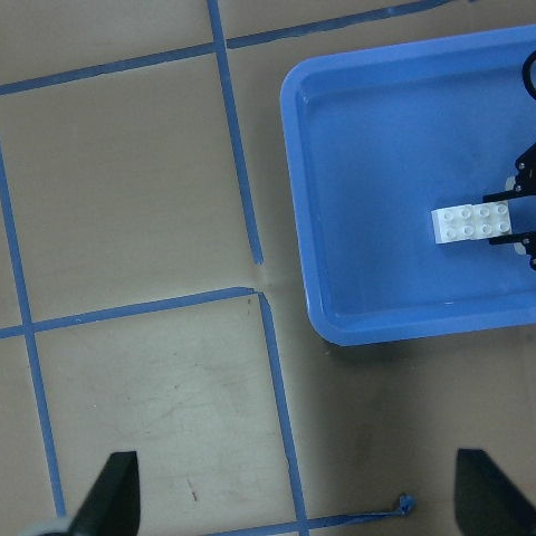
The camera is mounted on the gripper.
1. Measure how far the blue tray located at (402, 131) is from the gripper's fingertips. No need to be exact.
16 inches.
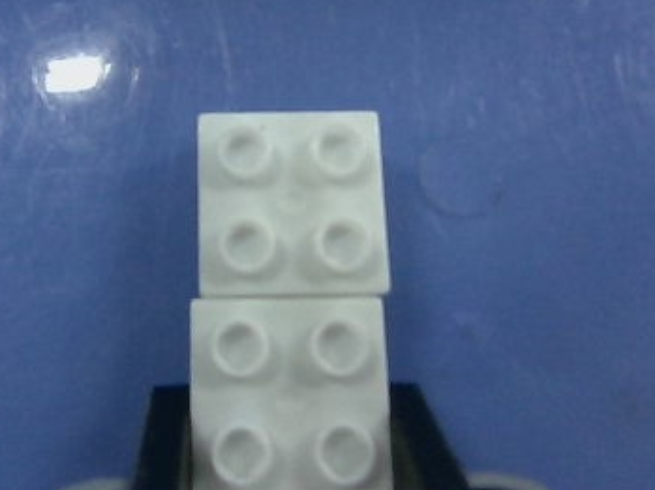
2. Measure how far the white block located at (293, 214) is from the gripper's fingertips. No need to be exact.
2 inches.
